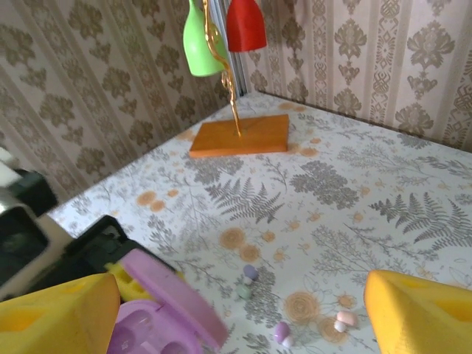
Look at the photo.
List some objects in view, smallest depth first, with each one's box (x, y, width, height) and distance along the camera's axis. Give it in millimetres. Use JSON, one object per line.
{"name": "purple plastic container", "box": [107, 249, 122, 105], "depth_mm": 133}
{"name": "purple mushroom toy", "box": [274, 322, 20, 27], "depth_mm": 319}

